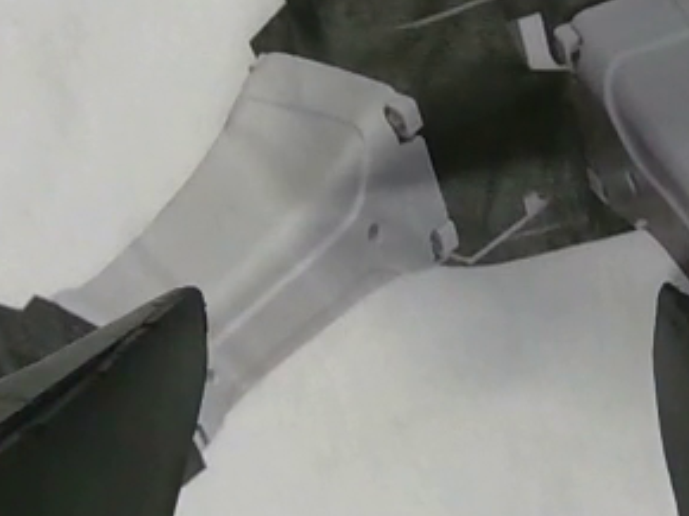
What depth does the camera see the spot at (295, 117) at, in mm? Looking through the camera, the spot at (295, 117) is about 163 millimetres away.
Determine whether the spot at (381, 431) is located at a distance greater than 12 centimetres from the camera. Yep.
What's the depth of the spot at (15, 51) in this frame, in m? Relative to the camera, the spot at (15, 51) sits at a depth of 0.185 metres.
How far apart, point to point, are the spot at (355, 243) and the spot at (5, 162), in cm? The spot at (355, 243) and the spot at (5, 162) are 8.0 centimetres apart.
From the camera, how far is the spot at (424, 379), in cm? The distance from the camera to the spot at (424, 379) is 18.1 centimetres.
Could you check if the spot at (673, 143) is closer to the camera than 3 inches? Nope.
